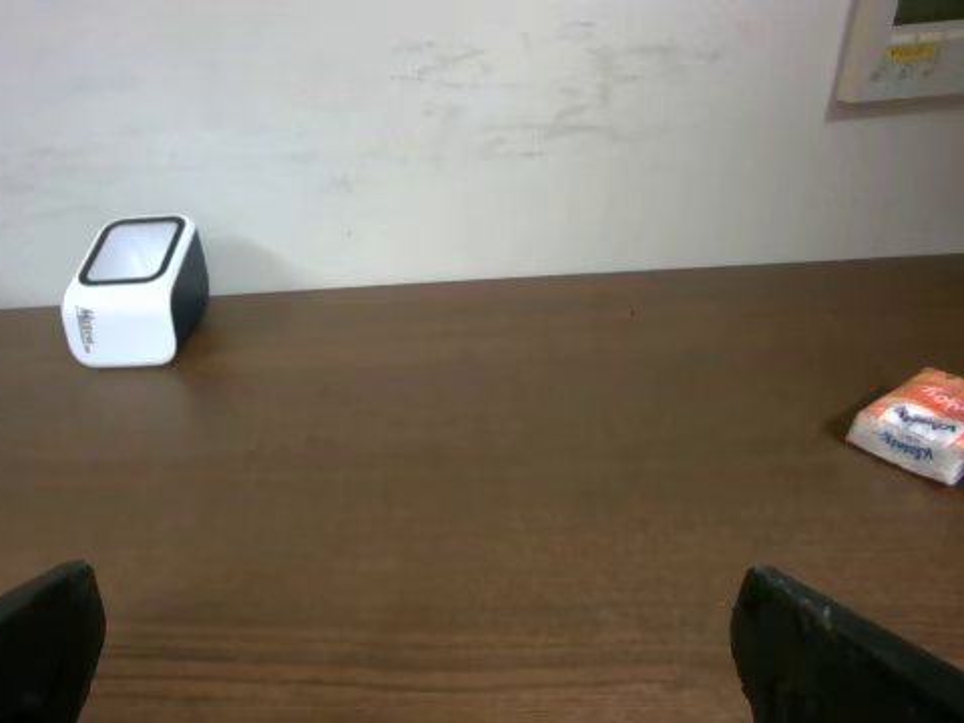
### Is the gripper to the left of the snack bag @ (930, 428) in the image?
Yes.

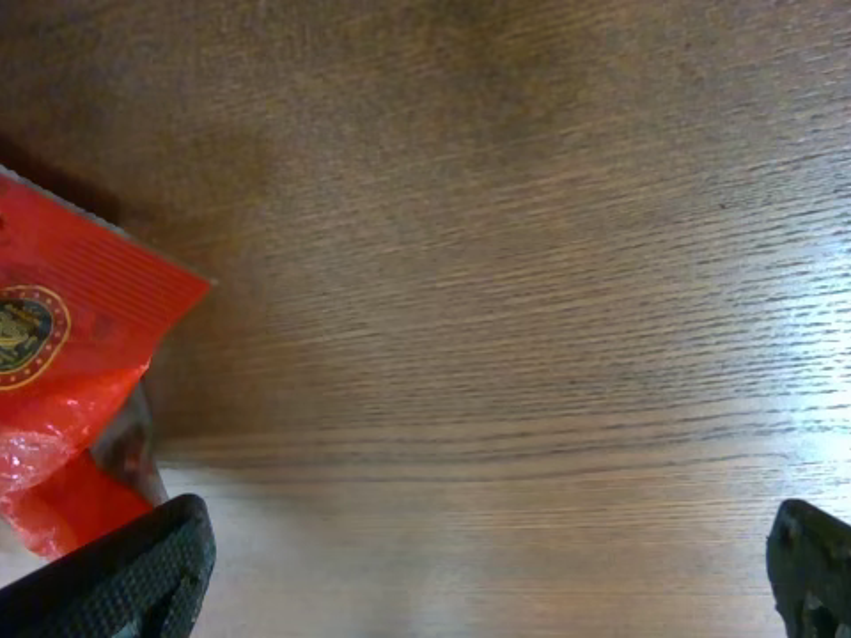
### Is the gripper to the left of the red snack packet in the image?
No.

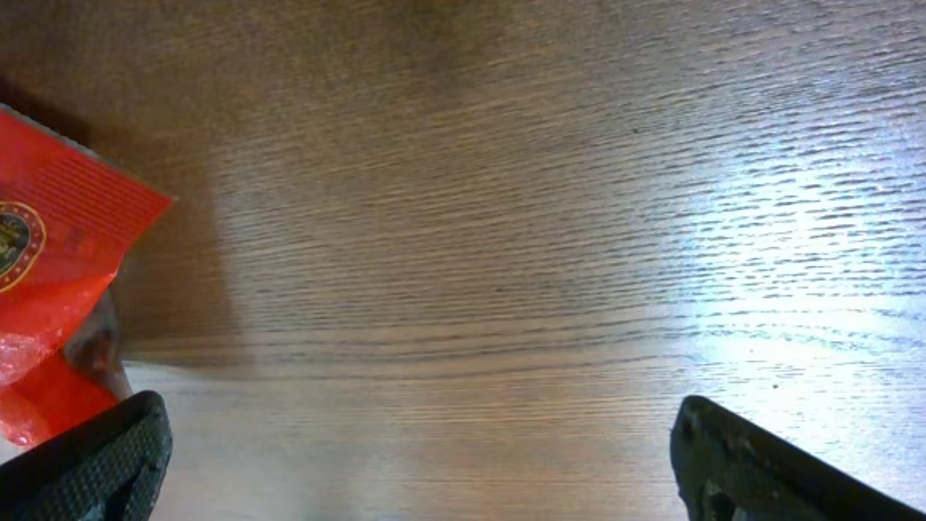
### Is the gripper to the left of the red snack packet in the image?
No.

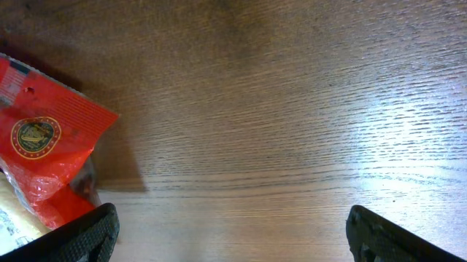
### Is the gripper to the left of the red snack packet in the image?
No.

